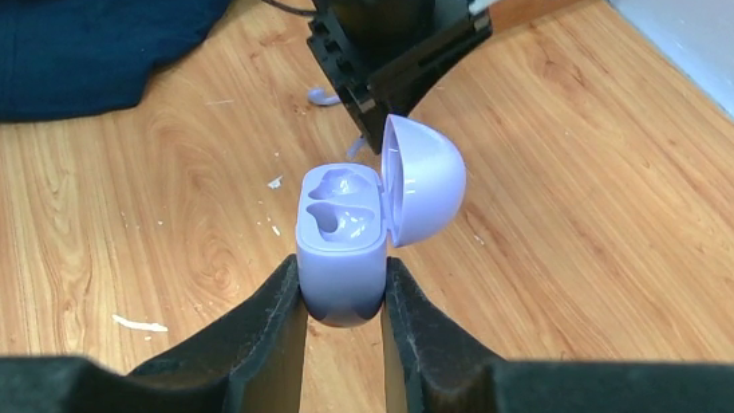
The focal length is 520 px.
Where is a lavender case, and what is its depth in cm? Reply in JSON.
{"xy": [350, 208], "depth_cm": 11.6}
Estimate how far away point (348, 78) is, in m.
0.299
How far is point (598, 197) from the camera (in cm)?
44.5
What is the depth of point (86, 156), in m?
0.377
